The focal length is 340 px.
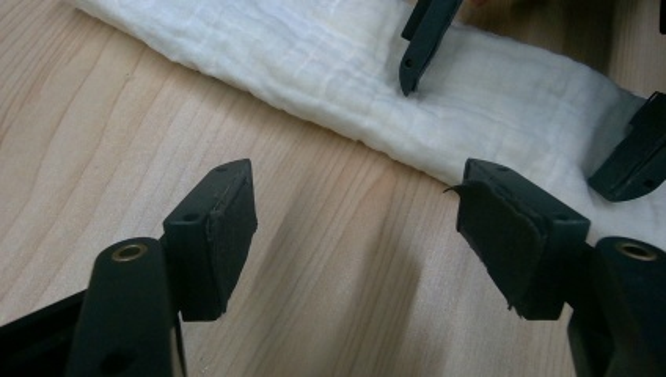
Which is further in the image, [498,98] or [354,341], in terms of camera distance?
[498,98]

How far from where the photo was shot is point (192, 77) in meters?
0.14

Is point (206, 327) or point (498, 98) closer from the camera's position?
point (206, 327)

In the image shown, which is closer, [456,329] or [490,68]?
[456,329]

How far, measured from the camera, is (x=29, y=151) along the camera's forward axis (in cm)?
12.3

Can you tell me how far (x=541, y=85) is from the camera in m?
0.14

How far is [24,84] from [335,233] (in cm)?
13.5

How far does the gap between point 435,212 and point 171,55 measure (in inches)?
4.87

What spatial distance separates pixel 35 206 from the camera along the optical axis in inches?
4.58

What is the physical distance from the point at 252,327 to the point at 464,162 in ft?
0.29

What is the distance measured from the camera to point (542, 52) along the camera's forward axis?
140 mm

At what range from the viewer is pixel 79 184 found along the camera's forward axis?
120 mm

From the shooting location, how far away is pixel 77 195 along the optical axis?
0.391ft

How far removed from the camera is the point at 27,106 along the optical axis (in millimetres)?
130

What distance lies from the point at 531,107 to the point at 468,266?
0.07m

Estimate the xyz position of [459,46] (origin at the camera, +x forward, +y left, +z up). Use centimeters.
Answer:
(14.3, -5.3, 6.0)

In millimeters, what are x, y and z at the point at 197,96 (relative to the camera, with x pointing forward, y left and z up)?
(138, 55, 37)
